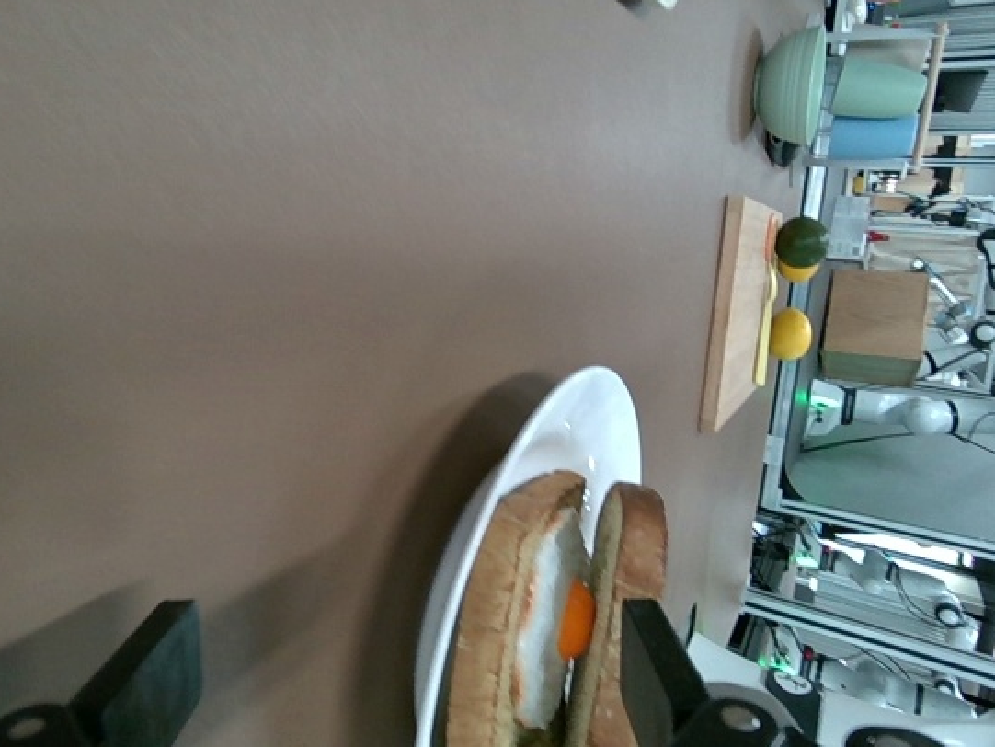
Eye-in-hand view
Compared with the jaws, the egg at (554, 602) is off to the right.
Aligning the claw with the plate at (583, 429) in the end effector's frame takes 7.0 centimetres to the right and 0.7 centimetres up.
The remaining forward travel before the fingers are even with the plate at (583, 429) is 17.6 centimetres.
